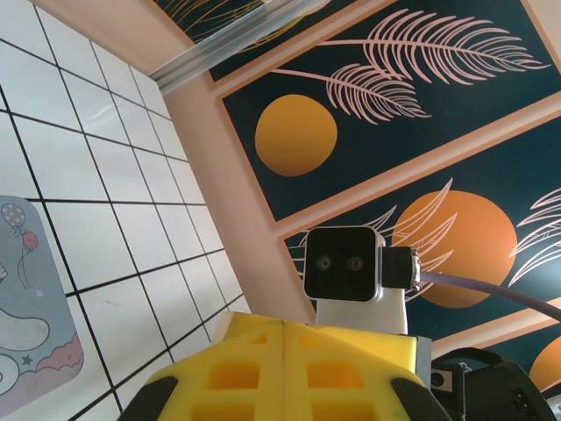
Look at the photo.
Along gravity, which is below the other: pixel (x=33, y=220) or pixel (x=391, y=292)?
pixel (x=33, y=220)

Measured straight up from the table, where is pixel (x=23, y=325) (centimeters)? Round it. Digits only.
8

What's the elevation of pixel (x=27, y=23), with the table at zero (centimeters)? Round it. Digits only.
0

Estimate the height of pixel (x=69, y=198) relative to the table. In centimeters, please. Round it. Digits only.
0

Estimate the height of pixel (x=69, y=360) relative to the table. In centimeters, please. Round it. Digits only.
7

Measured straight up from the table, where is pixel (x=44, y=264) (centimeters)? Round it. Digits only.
8

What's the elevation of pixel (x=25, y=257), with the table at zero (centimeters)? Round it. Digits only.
8

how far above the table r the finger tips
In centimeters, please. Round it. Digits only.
25

